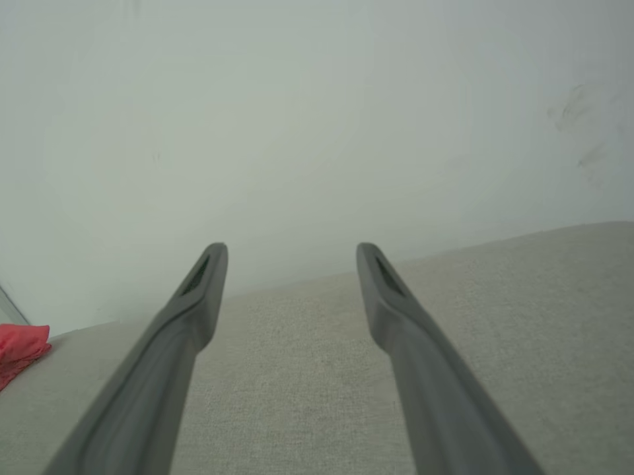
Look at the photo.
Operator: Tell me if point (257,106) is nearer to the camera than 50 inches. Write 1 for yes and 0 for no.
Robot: 1
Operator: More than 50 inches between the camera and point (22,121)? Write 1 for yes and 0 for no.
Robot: 0
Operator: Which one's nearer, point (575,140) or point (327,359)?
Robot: point (327,359)
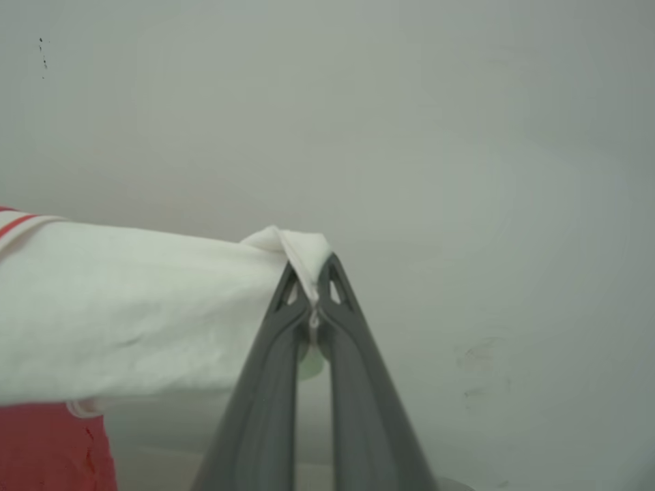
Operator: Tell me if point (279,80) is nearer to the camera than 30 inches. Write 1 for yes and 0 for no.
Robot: 1
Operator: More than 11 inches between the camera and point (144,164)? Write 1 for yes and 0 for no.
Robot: 1
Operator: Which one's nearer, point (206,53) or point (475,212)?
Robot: point (206,53)
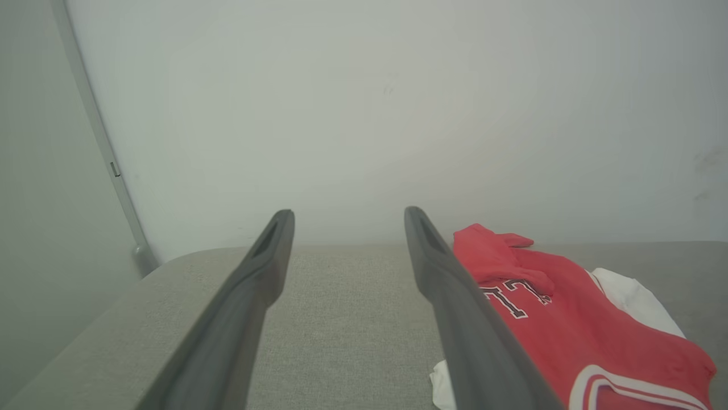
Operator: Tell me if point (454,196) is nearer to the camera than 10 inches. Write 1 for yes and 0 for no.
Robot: 0
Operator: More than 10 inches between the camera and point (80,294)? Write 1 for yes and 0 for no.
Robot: 1
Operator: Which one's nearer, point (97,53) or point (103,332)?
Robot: point (103,332)
